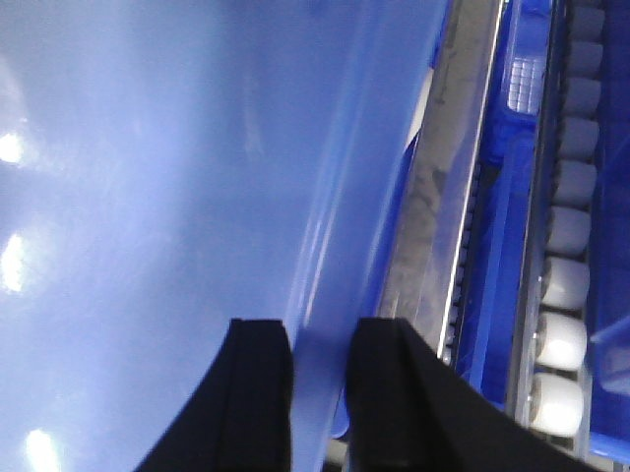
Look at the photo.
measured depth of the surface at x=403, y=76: 144 mm.
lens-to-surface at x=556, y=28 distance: 390 mm.
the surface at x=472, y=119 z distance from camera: 296 mm.
